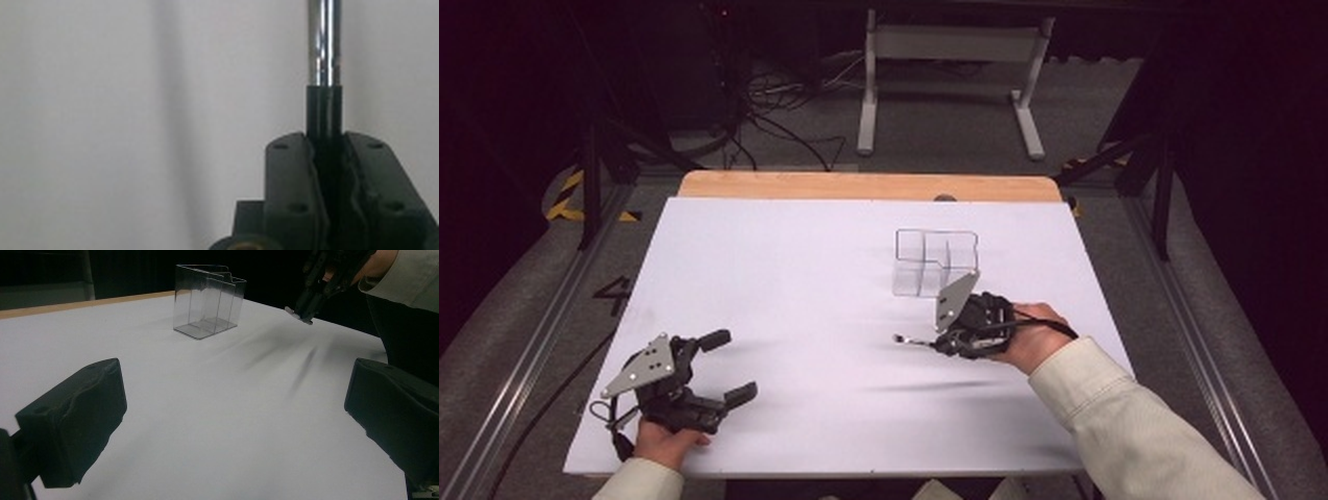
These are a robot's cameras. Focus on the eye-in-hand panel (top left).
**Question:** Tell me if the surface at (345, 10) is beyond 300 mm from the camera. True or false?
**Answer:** False

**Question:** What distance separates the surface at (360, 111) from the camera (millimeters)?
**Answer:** Roughly 172 mm from the viewpoint.

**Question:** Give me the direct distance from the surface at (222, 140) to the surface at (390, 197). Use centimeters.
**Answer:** I get 10.1 cm.

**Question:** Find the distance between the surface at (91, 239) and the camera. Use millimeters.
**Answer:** Maybe 168 mm.

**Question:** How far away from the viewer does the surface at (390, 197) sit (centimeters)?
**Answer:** Depth: 7.3 cm.

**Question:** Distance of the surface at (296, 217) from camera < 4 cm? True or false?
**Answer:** False

